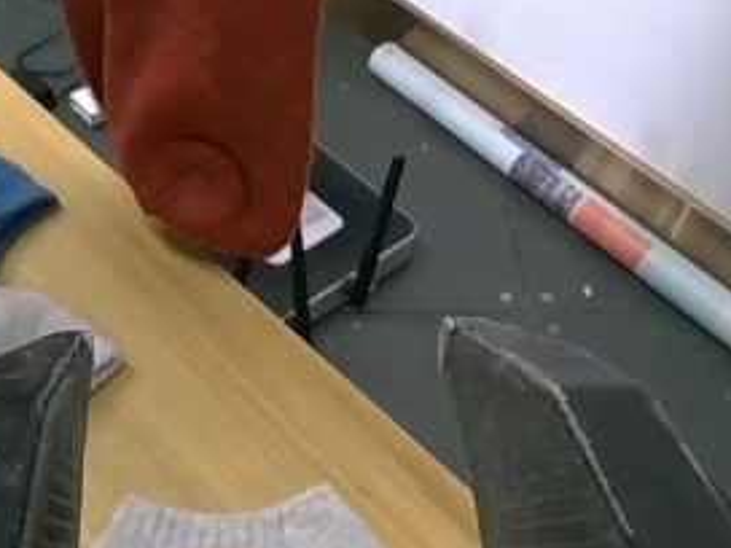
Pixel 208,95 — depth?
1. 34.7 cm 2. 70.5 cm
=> 1.
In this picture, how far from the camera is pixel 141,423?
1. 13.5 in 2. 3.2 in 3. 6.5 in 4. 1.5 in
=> 1.
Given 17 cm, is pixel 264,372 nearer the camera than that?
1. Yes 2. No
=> 2.
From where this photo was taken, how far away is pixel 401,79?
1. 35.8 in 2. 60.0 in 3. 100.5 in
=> 2.
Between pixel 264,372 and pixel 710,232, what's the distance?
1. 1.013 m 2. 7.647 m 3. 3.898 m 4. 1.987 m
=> 1.
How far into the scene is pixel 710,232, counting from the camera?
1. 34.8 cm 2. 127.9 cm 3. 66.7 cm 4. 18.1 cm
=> 2.
